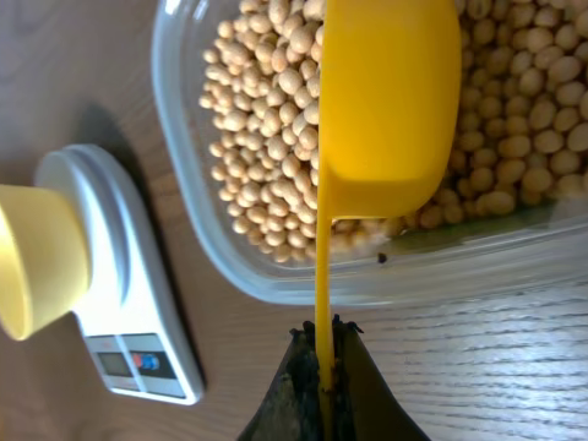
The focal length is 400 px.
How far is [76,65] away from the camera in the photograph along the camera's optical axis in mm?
349

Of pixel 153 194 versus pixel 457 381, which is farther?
pixel 153 194

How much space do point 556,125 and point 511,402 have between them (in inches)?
4.72

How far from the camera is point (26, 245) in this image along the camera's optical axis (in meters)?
0.267

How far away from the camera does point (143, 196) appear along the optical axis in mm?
314

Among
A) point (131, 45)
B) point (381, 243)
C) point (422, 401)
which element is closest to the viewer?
point (381, 243)

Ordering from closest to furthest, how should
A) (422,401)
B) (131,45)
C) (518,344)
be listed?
1. (518,344)
2. (422,401)
3. (131,45)

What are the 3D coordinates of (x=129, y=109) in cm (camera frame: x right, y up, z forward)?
(-12.4, 8.4, 30.6)

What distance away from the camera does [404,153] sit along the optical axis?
0.320ft

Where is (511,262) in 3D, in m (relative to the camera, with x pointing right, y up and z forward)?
(0.046, -0.009, 0.081)

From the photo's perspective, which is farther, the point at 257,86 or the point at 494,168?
the point at 257,86

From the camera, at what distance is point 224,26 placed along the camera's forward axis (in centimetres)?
14.2

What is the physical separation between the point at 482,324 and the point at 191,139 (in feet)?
0.450

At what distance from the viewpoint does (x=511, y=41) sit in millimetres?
103

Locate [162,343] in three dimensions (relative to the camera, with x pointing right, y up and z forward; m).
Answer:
(-0.096, -0.090, 0.295)

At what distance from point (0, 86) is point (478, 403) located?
1.895ft

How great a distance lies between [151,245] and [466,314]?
224mm

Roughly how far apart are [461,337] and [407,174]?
0.102 m

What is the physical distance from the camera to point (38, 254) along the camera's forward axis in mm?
272

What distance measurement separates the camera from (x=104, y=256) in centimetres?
29.4

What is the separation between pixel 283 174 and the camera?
0.460ft

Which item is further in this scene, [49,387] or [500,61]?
[49,387]

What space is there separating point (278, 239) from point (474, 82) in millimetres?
79
